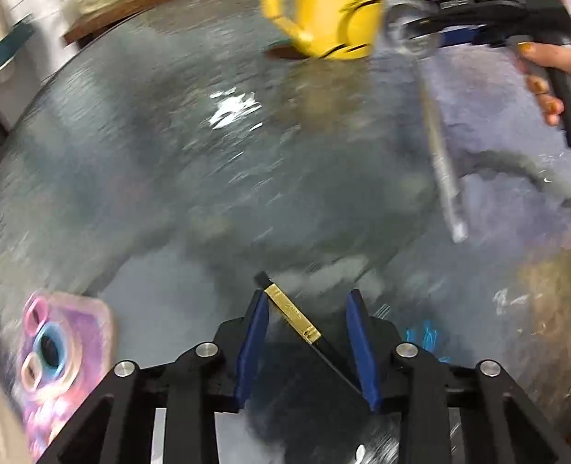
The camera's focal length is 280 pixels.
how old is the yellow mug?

i can't tell its age from a photo.

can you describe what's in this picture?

a gripper is over a dark, shiny surface with a thin black stick that has a yellowish band, a pink item with rings on the left, a yellow mug at the top, and part of a hand at the top right.

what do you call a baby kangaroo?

a joey

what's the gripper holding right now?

nothing that i can see

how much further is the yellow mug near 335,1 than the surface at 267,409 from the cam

54 millimetres

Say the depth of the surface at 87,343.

119 millimetres

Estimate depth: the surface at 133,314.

138 millimetres

